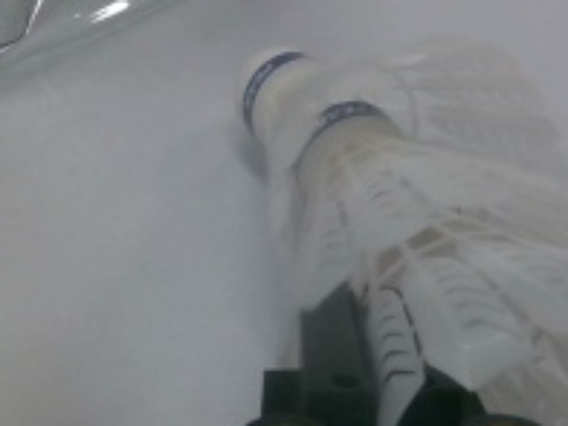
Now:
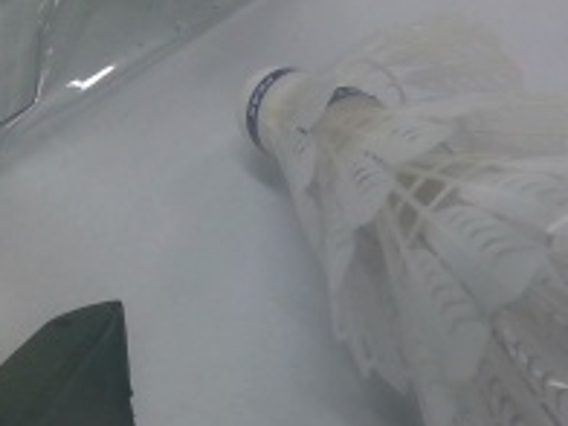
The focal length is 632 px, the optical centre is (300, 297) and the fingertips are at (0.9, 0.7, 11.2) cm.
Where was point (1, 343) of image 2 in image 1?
out of view
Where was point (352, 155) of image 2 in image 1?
[346, 188]
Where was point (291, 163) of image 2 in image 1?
[284, 163]
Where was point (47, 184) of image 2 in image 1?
[27, 127]
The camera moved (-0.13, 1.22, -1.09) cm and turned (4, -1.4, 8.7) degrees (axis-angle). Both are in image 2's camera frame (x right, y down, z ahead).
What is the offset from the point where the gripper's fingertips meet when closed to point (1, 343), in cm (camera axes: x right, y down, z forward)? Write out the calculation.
Match in image 1: out of view, so can't triangulate
Depth: about 17.3 cm
Right of the camera = (x - centre x) * depth / focal length = (1 - 300) * 17.3 / 632 = -8.2 cm
Down from the camera = (y - centre y) * depth / focal length = (343 - 297) * 17.3 / 632 = 1.3 cm
Offset = (right, down, depth) - fingertips = (-8.2, 1.3, 17.3) - (0.9, 0.7, 11.2) = (-9.1, 0.6, 6.1) cm
Between the fingers? no
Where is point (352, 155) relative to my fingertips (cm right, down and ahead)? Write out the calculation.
Match in image 1: (346, 188)
Lens distortion: small
Without the rotation = (346, 188) rotated by (-4, 1.4, -8.7) degrees = (347, 226)
Disparity in y = 226 - 155 = 71 px
Pixels from centre = 226 - 297 = -71 px
Depth = (focal length * move down - pixels from centre * move ahead) / disparity = (632 * 1.22 - (-71) * (-1.09)) / 71 = (771.04 - 77.39) / 71 = 693.65 / 71 = 9.8 cm
Right of the camera = (x - centre x) * depth / focal length = (352 - 300) * 9.8 / 632 = 0.8 cm
Down from the camera = (y - centre y) * depth / focal length = (155 - 297) * 9.8 / 632 = -2.2 cm
Offset = (right, down, depth) - fingertips = (0.8, -2.2, 9.8) - (0.9, 0.7, 11.2) = (-0.1, -2.9, -1.4) cm
Between the fingers? no
